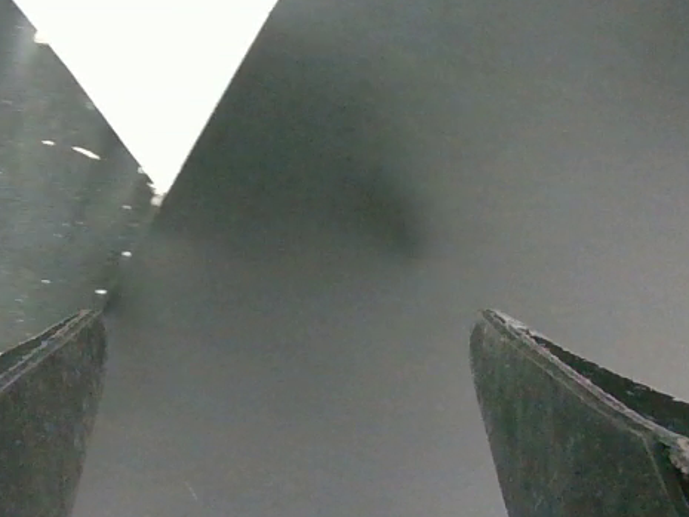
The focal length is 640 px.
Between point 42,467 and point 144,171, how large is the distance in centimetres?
6.5

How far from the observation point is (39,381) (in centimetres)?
10.7

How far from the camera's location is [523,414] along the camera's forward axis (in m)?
0.119

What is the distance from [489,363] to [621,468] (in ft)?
0.178

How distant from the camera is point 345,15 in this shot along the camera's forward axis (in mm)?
132

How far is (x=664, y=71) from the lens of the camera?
15.2cm

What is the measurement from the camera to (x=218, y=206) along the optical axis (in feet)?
0.486

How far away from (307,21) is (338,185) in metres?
0.038

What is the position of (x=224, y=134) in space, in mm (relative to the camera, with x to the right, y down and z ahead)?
(-27, -28, 140)

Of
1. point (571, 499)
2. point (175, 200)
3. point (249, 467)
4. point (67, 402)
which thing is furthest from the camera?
point (249, 467)

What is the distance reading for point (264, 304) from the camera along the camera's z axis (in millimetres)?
165

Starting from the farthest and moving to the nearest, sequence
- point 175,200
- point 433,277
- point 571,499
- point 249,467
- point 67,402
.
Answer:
point 249,467
point 433,277
point 175,200
point 67,402
point 571,499

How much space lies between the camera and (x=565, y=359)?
0.368 feet

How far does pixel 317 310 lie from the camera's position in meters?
0.169

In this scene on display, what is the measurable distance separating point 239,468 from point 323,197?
0.308 feet

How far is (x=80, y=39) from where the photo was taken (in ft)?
0.406

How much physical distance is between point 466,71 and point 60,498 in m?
0.121

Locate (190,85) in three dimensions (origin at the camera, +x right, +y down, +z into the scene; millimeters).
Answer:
(-33, -37, 133)

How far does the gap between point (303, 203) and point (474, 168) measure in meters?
0.042

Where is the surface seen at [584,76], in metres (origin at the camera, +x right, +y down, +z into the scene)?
(0.054, -0.041, 0.149)

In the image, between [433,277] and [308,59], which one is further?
[433,277]

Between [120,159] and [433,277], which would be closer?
[120,159]

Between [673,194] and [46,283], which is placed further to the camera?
[673,194]
